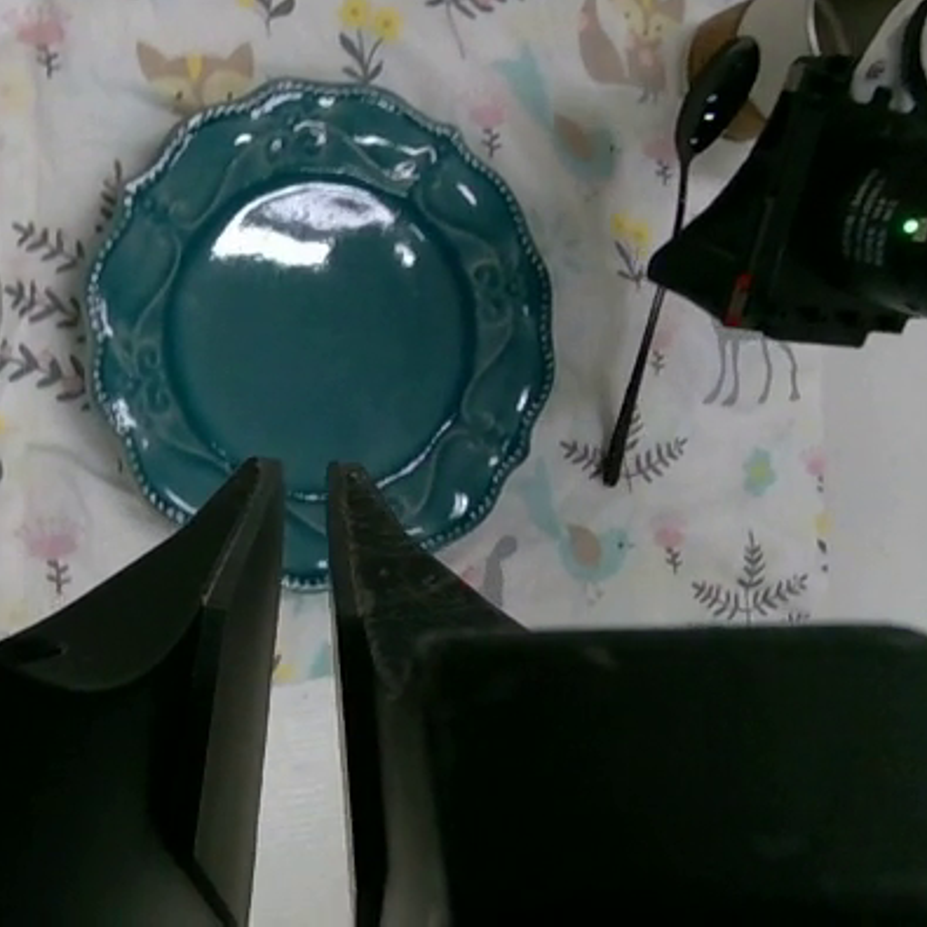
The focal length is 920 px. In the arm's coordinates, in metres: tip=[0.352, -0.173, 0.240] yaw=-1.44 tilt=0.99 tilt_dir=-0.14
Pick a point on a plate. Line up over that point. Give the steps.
Plate: at (317, 306)
Going straight down, the gripper lands at: (104, 444)
Error right in the picture ≈ 0.087 m
Error up in the picture ≈ 0.056 m
Picture right, in the arm's axes = (cos(yaw), sin(yaw)) = (cos(-1.44), sin(-1.44)) = (0.130, -0.991)
Picture up, in the arm's axes = (-sin(yaw), cos(yaw)) = (0.991, 0.130)
Move = error right · picture right + error up · picture up = 0.087 · (0.130, -0.991) + 0.056 · (0.991, 0.130) = (0.067, -0.079) m
Goal = tip + move = (0.352, -0.173) + (0.067, -0.079) = (0.419, -0.252) m
Length of the move = √(0.067² + (-0.079)²) = 0.104 m
Lined up before the move (within 0.02 m)? 0.104 ≥ 0.02, so no
